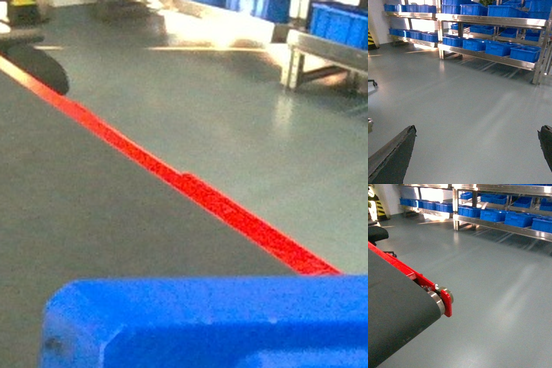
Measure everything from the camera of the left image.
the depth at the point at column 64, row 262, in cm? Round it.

52 centimetres

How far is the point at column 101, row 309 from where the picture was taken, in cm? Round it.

7 centimetres

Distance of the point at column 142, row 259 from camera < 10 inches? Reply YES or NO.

NO

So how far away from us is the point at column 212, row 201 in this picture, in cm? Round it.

63 centimetres

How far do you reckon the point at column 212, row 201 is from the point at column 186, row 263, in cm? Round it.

12 centimetres

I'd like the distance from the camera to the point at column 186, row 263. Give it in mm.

520 millimetres

